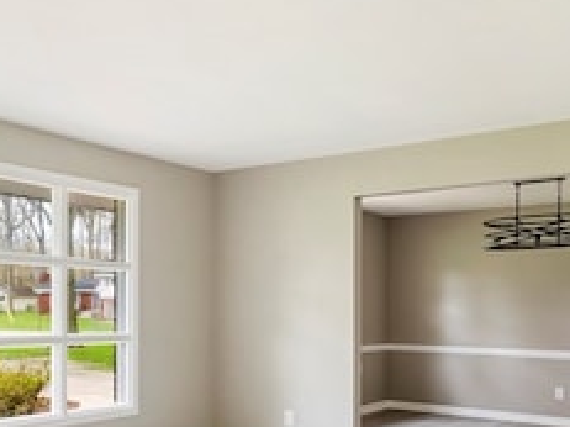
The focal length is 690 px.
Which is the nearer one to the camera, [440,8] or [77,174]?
[440,8]

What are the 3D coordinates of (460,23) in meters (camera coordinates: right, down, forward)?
(0.73, -0.83, 3.60)

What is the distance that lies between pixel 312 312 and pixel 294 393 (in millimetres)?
729

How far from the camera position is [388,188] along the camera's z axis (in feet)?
19.6

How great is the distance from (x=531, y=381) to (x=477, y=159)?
4.18 meters

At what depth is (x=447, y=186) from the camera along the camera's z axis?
5.91 m

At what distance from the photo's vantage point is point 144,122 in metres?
4.88

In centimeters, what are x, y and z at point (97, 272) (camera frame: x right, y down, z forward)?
(-153, 48, 548)

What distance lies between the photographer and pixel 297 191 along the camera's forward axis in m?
6.34

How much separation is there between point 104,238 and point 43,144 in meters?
1.02

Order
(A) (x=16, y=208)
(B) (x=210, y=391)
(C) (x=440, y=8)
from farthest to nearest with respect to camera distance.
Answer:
(B) (x=210, y=391) → (A) (x=16, y=208) → (C) (x=440, y=8)

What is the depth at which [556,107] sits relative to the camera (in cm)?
517

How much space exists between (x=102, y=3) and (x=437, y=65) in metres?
1.92

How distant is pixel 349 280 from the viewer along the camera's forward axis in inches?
235

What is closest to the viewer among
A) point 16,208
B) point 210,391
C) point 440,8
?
point 440,8

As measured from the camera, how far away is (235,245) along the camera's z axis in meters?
6.57

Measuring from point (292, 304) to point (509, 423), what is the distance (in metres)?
3.85

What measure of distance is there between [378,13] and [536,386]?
6619mm

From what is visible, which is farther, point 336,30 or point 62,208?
point 62,208

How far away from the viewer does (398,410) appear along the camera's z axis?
939 centimetres

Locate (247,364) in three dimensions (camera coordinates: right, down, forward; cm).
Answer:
(-35, 139, 634)

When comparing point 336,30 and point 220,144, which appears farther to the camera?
point 220,144

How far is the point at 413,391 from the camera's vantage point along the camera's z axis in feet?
31.4
